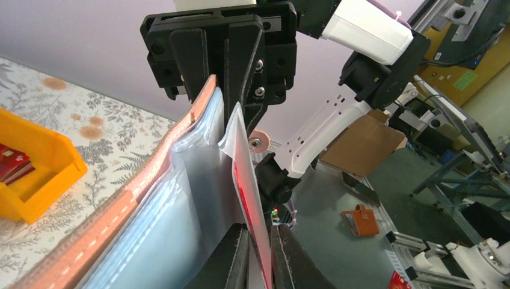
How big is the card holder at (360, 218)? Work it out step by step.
Actual size ≈ 8.2 cm
Edges: (355, 208), (368, 235)
Apparent size = √((368 - 355)² + (235 - 208)²) = 30 px
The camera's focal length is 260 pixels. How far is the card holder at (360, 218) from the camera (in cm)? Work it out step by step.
Depth = focal length · actual size / apparent size = 260 · 8.2 / 30 = 71.1 cm
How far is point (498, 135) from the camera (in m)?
3.507
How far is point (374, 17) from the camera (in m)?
0.314
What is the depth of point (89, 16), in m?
0.610
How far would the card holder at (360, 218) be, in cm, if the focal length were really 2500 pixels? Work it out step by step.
Depth = focal length · actual size / apparent size = 2500 · 8.2 / 30 = 683.3 cm
